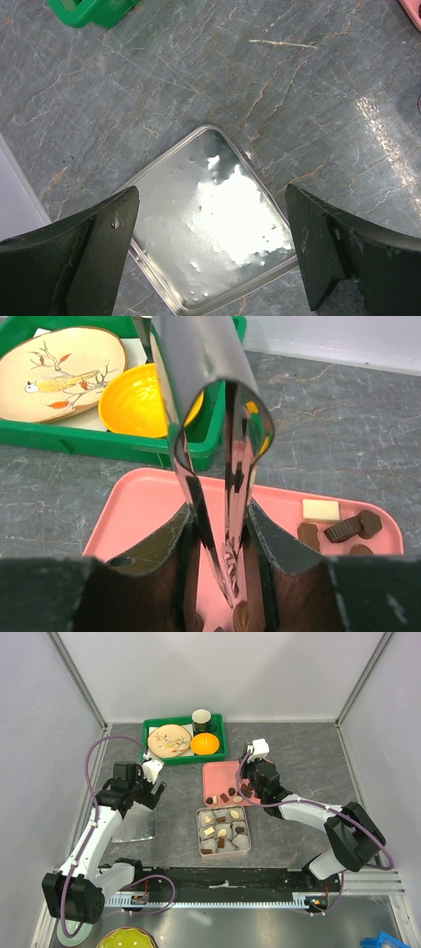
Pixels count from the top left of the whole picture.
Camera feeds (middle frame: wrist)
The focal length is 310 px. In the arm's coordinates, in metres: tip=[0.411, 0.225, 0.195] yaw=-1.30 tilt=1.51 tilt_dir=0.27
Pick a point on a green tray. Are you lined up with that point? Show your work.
Green tray: at (69, 437)
Where the gripper would land if lowered straight down: (221, 502)
Offset right in the picture ≈ -0.173 m
Offset up in the picture ≈ 0.148 m
Picture right, in the arm's axes = (cos(yaw), sin(yaw)) = (cos(-1.30), sin(-1.30)) = (0.267, -0.964)
Picture up, in the arm's axes = (-sin(yaw), cos(yaw)) = (0.964, 0.267)
Move = offset right * picture right + offset up * picture up = -0.173 * (0.267, -0.964) + 0.148 * (0.964, 0.267) = (0.096, 0.206) m
New position = tip + move = (0.411, 0.225) + (0.096, 0.206) = (0.507, 0.431) m
Distance to move = sqrt(0.096^2 + 0.206^2) = 0.227 m
Lined up (within 0.02 m)? 0.227 >= 0.02, so no
